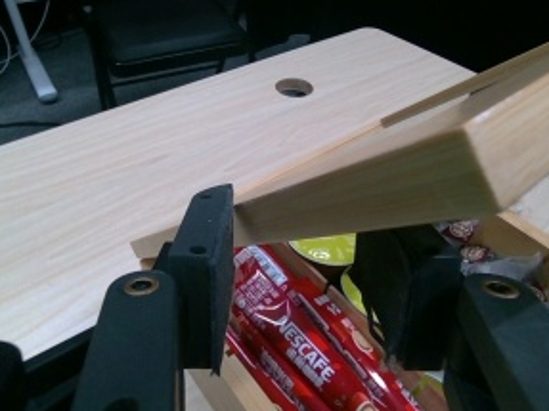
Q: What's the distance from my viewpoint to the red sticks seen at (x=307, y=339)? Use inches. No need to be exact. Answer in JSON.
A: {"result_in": 8}
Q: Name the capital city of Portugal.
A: Lisbon
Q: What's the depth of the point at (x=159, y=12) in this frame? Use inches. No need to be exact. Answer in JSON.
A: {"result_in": 47}
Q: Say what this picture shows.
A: A black gripper is over an open wooden box holding red Nescafe packets and other items, on a light wooden table.
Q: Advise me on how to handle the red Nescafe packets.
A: Grip them gently so the thin packaging doesn't tear or burst.
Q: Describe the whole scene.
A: Two black gripper fingers reach in from the bottom of the view, near a tilted wooden panel above a box of red Nescafe packets and green round items. The box is on a light wood tabletop with a round hole in it. A dark chair stands on the floor behind the table.
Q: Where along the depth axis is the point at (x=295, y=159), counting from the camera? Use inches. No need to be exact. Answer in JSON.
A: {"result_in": 17}
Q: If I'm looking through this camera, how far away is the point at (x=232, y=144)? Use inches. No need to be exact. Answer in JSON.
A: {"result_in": 18}
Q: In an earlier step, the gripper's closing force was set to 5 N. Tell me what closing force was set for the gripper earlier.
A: 5 N
